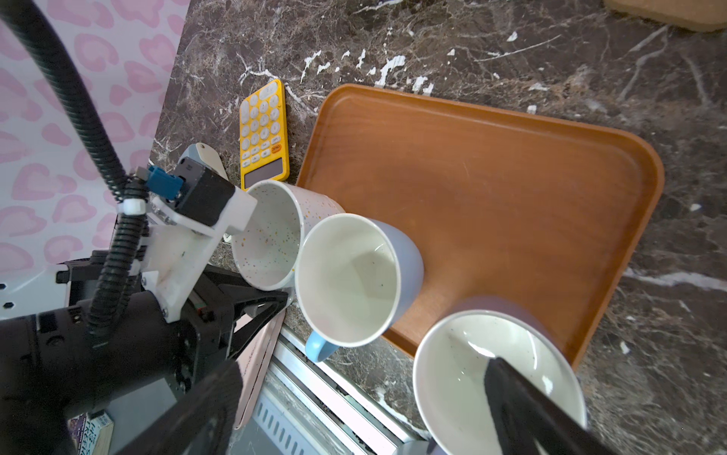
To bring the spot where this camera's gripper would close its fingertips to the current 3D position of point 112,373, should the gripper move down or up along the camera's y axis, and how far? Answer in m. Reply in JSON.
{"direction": "down", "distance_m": 0.024}

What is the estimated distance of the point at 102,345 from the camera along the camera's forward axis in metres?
0.138

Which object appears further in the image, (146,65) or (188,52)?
(146,65)

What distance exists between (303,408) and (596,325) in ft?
0.993

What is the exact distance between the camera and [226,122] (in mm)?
415

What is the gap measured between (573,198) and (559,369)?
129 mm

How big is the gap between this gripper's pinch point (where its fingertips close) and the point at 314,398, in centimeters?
25.9

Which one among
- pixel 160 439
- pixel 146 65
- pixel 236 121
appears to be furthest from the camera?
pixel 146 65

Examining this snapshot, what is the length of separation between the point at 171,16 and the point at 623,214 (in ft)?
2.602

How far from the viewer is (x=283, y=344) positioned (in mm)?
332

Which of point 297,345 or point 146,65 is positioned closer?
point 297,345

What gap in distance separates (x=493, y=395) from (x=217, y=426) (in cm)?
9.2

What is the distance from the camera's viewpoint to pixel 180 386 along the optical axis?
0.171m

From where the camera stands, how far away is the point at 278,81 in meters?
0.352

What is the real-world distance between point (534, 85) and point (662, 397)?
0.235 meters

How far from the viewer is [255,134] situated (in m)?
0.358

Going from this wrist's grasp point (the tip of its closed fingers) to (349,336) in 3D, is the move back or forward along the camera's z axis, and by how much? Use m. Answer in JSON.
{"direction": "forward", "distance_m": 0.077}

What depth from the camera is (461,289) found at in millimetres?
233

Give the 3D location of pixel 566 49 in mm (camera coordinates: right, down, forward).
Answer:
(169, -137, 210)

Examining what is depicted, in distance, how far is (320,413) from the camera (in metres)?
0.299

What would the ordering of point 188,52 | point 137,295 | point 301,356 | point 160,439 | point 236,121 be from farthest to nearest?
point 188,52, point 236,121, point 301,356, point 137,295, point 160,439

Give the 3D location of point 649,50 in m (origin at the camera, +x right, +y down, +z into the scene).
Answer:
(0.211, -0.122, 0.187)

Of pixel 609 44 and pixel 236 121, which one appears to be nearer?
pixel 609 44

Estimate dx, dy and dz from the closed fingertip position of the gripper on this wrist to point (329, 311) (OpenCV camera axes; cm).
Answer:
(-2.3, 0.9, 10.2)

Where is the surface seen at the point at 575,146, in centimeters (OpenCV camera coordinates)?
(16.8, -6.0, 20.0)

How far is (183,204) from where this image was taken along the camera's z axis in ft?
0.484

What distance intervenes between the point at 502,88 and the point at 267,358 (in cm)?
38.0
